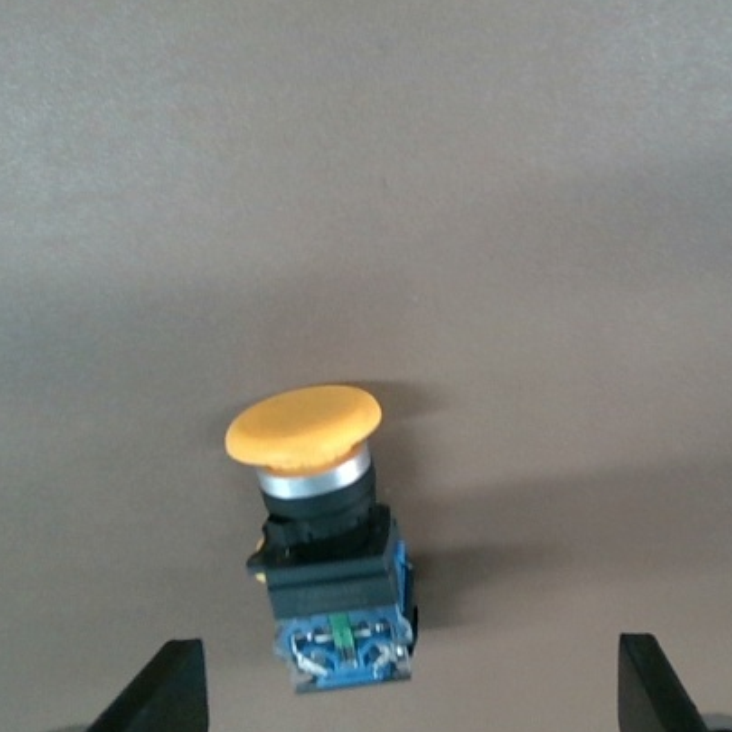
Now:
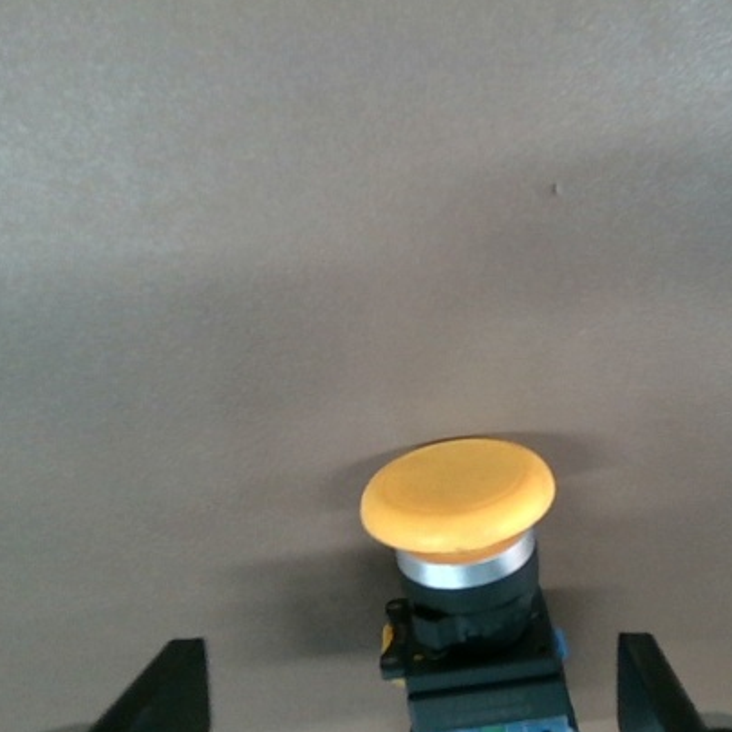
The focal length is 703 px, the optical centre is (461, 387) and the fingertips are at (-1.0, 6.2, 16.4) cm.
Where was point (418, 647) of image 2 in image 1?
[274, 549]
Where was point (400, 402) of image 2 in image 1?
[271, 360]
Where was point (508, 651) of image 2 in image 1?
[347, 551]
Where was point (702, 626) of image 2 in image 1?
[534, 545]
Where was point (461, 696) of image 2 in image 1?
[311, 589]
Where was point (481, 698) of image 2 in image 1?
[327, 590]
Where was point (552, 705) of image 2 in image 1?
[383, 596]
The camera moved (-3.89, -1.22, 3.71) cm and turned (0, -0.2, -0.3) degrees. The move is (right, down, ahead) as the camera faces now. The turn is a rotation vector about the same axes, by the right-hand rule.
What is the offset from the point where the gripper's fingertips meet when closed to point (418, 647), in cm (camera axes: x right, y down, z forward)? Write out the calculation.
Match in image 1: (274, 549)
Lens distortion: small
With the camera's turn undone = (274, 549) rotated by (0, 0.2, 0.3) degrees = (276, 548)
Disparity in x = 276 - 418 = -142 px
Pixels from centre = 276 - 461 = -185 px
Depth = (focal length * move right - pixels from centre * move ahead) / disparity = (703 * (-3.89) - (-185) * 3.71) / (-142) = (-2734.67 - (-686.35)) / (-142) = -2048.32 / (-142) = 14.4 cm
Right of the camera = (x - centre x) * depth / focal length = (418 - 461) * 14.4 / 703 = -0.9 cm
Down from the camera = (y - centre y) * depth / focal length = (647 - 387) * 14.4 / 703 = 5.3 cm
From the fingertips = (right, down, depth) - fingertips = (-0.9, 5.3, 14.4) - (-1.0, 6.2, 16.4) = (0.1, -0.9, -2.0) cm
Is that point where the fingertips would close? maybe
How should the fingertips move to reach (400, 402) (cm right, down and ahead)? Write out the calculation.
Match in image 1: (271, 360)
Lens distortion: small
With the camera's turn undone = (271, 360) rotated by (0, 0.2, 0.3) degrees = (274, 359)
Disparity in x = 274 - 400 = -126 px
Pixels from centre = 274 - 461 = -187 px
Depth = (focal length * move right - pixels from centre * move ahead) / disparity = (703 * (-3.89) - (-187) * 3.71) / (-126) = (-2734.67 - (-693.77)) / (-126) = -2040.9 / (-126) = 16.2 cm
Right of the camera = (x - centre x) * depth / focal length = (400 - 461) * 16.2 / 703 = -1.4 cm
Down from the camera = (y - centre y) * depth / focal length = (402 - 387) * 16.2 / 703 = 0.3 cm
From the fingertips = (right, down, depth) - fingertips = (-1.4, 0.3, 16.2) - (-1.0, 6.2, 16.4) = (-0.4, -5.9, -0.2) cm
Is that point where the fingertips would close? no
